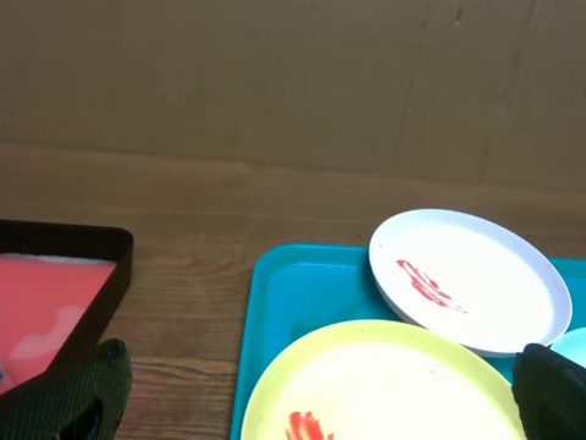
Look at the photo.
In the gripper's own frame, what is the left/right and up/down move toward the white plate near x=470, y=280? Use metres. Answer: right 0.146 m; down 0.153 m
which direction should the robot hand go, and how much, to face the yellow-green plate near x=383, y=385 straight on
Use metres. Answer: right 0.043 m; down 0.157 m
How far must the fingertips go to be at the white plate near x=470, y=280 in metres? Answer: 0.333 m
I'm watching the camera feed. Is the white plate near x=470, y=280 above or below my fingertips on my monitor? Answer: above
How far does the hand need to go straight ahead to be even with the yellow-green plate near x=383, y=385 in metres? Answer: 0.132 m
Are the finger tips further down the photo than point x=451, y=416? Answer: no
